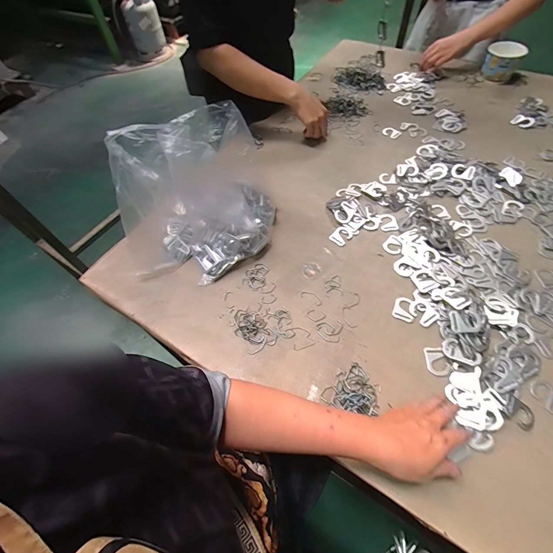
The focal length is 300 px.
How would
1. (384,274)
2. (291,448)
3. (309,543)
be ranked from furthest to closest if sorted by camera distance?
(309,543), (384,274), (291,448)

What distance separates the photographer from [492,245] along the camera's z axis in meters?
0.590

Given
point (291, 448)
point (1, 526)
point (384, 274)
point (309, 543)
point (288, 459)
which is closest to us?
point (1, 526)

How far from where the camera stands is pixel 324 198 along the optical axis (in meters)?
0.685

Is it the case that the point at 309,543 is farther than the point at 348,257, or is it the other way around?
the point at 309,543

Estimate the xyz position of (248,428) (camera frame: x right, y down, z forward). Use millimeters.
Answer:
(-33, 176, 347)

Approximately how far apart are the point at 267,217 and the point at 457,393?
0.456 m

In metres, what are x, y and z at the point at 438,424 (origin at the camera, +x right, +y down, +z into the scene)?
(0.204, 0.186, 0.380)

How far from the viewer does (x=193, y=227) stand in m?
0.609

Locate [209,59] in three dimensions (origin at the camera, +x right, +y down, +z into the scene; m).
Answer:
(-0.156, -0.501, 0.690)

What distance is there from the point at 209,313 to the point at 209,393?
23.8 cm

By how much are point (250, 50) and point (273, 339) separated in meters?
0.779

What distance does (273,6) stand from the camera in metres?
0.767

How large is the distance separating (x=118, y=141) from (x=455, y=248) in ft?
2.035

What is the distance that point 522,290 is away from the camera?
0.532 m

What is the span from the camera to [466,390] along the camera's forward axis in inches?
17.32

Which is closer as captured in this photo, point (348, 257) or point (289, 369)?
point (289, 369)

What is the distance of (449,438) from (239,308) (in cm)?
36.0

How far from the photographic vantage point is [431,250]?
576 millimetres

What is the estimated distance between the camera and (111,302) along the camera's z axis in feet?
1.858

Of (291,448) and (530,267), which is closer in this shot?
(291,448)

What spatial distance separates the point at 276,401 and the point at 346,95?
954 millimetres

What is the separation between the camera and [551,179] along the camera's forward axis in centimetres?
68.7
